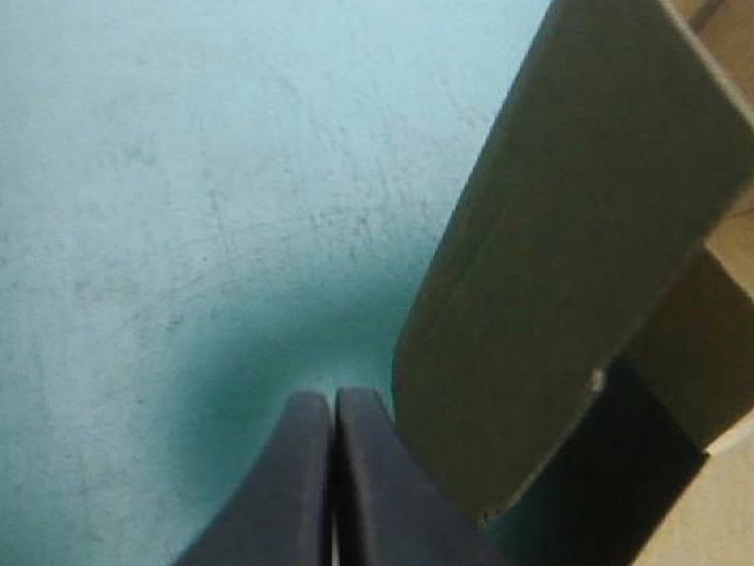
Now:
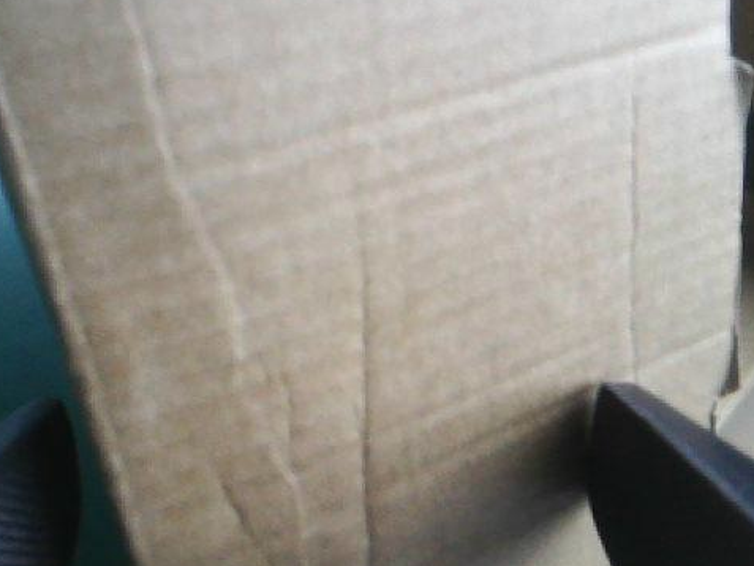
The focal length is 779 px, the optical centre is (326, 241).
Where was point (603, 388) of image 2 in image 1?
on the gripper
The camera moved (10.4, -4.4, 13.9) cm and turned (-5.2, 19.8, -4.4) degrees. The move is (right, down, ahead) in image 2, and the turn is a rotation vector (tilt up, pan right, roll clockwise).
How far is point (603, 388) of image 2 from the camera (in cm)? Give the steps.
Match in image 1: it moves with the camera, so can't triangulate
Depth by eye ≈ 11.5 cm
